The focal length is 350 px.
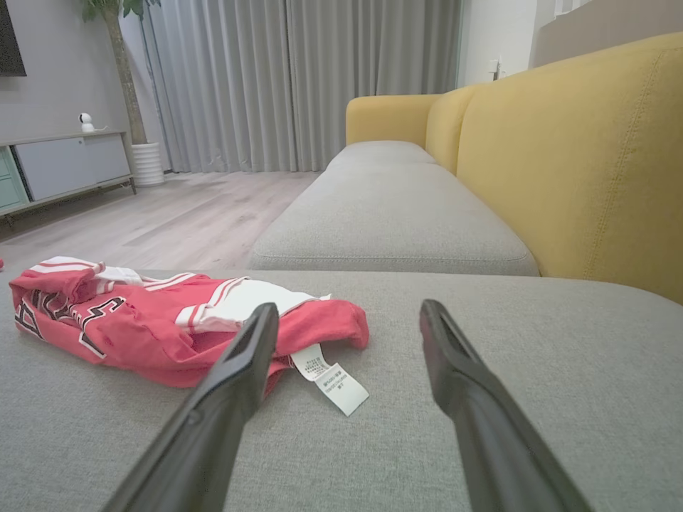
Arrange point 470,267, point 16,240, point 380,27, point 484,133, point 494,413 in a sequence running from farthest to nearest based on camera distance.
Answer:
point 380,27 → point 16,240 → point 484,133 → point 470,267 → point 494,413

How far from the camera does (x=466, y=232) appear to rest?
673 millimetres

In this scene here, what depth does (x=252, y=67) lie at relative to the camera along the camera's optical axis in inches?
139.34

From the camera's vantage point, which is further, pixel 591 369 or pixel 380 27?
pixel 380 27

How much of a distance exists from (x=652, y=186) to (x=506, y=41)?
185.6cm

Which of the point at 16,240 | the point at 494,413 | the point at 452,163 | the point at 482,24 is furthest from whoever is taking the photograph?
the point at 482,24

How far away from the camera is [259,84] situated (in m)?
3.594

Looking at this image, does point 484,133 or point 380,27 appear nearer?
point 484,133

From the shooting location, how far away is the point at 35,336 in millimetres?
327

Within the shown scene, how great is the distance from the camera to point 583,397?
242 mm

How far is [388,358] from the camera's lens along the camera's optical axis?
281mm

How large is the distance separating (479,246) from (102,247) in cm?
180.0

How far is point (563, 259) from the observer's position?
0.592m

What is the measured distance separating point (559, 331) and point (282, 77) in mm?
3778

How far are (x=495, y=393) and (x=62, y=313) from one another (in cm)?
37.9

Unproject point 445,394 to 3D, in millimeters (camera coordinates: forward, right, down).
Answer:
(81, 25, 33)

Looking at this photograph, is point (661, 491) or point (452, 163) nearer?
point (661, 491)

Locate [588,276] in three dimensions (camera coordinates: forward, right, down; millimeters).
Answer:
(553, 398, 32)

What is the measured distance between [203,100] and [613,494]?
421.9 cm

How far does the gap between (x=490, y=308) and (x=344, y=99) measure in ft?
11.735

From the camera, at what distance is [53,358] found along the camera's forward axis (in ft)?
0.969

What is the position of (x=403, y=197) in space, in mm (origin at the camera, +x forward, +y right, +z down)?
(901, 156, -148)

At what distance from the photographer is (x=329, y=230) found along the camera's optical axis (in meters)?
0.700
